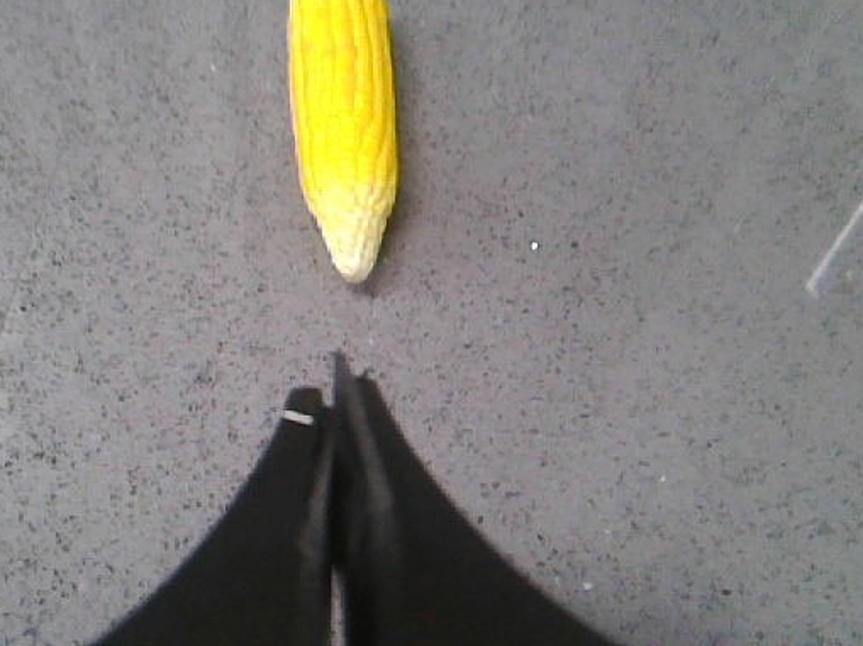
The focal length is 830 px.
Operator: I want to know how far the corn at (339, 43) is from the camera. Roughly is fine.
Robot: About 0.38 m
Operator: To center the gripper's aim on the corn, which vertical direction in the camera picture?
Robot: Up
